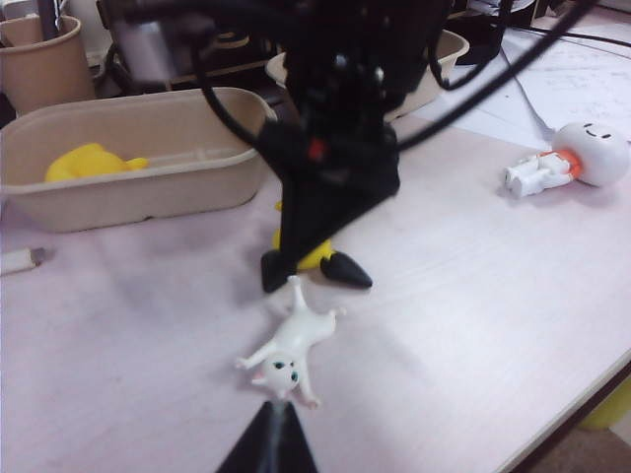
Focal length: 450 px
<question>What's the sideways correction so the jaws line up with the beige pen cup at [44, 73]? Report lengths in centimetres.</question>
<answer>19.4 centimetres to the left</answer>
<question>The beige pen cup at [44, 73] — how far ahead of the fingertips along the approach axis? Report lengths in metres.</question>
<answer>0.272 metres</answer>
